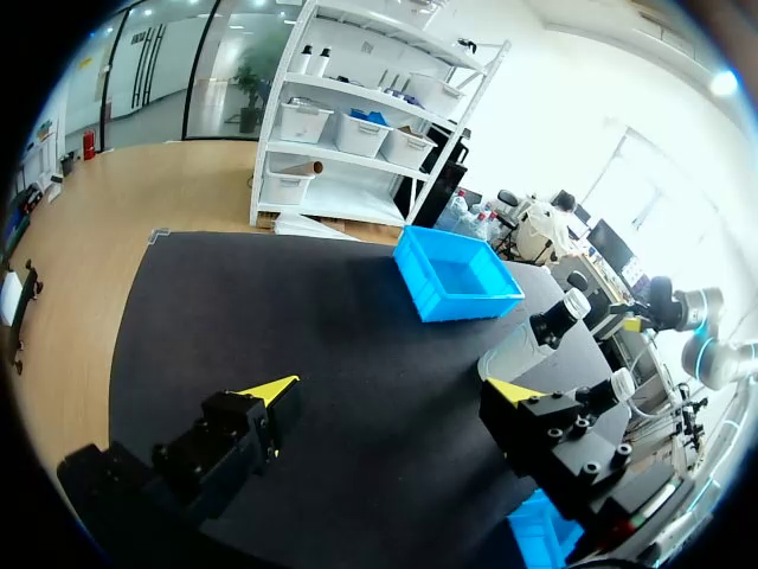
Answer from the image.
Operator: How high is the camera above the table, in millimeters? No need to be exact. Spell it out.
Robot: two hundred seventy-six millimetres
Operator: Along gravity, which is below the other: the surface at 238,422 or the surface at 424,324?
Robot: the surface at 424,324
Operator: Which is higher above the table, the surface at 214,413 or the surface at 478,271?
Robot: the surface at 214,413
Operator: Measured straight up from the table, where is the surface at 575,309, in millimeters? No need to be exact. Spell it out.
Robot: one hundred eighty-five millimetres
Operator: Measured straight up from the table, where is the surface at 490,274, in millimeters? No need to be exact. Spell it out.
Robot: thirty-nine millimetres
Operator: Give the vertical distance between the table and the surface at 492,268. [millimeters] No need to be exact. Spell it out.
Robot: fifty-two millimetres
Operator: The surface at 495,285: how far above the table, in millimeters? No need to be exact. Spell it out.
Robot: thirty-five millimetres
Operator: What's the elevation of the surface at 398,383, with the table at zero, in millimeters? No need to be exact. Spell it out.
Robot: zero millimetres
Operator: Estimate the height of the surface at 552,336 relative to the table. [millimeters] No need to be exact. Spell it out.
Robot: one hundred thirty-four millimetres
